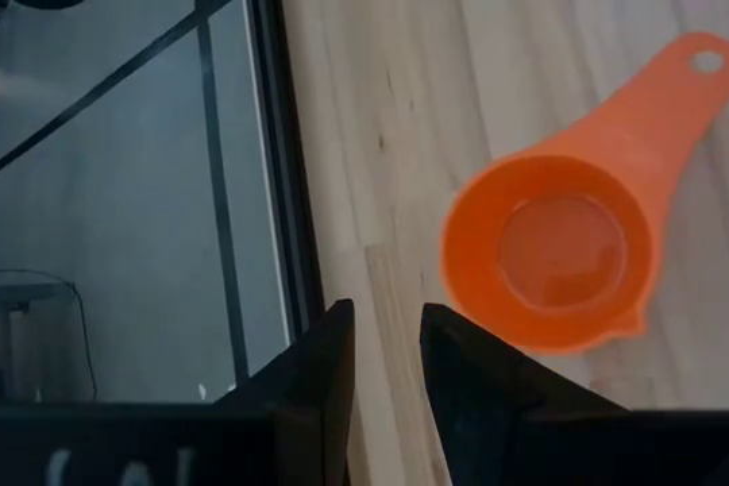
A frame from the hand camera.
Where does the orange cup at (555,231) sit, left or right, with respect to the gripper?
right

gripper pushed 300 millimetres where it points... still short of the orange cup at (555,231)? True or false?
False.

